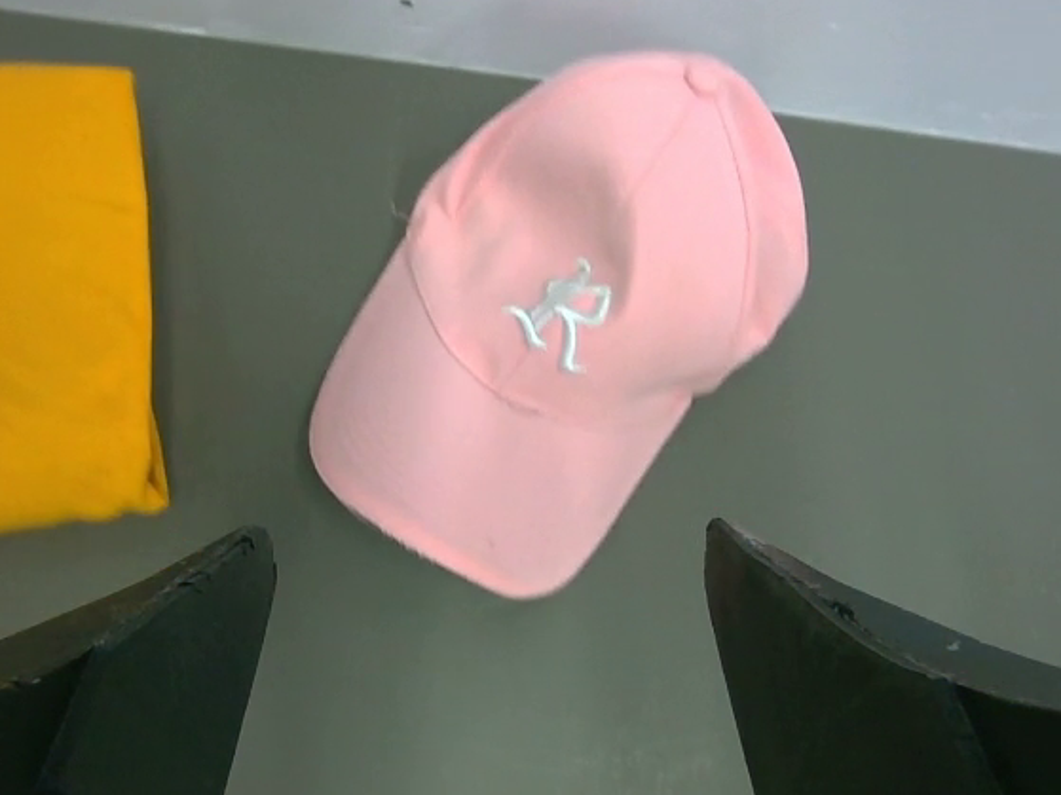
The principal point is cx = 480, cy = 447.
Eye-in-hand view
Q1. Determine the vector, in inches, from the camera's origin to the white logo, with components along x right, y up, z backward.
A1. [1.3, 2.5, -11.9]

